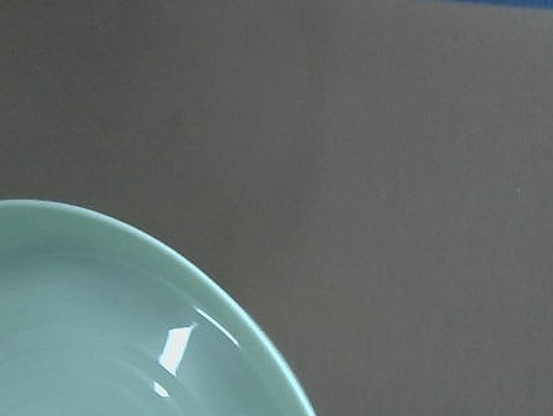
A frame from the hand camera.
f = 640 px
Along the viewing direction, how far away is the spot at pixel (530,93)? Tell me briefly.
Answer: Looks like 27.3 centimeters.
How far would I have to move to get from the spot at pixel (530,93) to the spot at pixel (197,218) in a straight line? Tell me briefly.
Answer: The distance is about 15.3 centimeters.
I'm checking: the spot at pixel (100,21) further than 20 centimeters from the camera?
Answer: yes
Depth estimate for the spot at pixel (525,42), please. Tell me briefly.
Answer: The spot at pixel (525,42) sits about 27.4 centimeters away.
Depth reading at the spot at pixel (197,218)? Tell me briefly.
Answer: About 28.5 centimeters from the camera.
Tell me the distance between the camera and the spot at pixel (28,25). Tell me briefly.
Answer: It's about 29.7 centimeters away.
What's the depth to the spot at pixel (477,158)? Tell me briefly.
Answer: Looks like 27.4 centimeters.
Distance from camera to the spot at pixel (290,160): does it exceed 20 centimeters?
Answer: yes
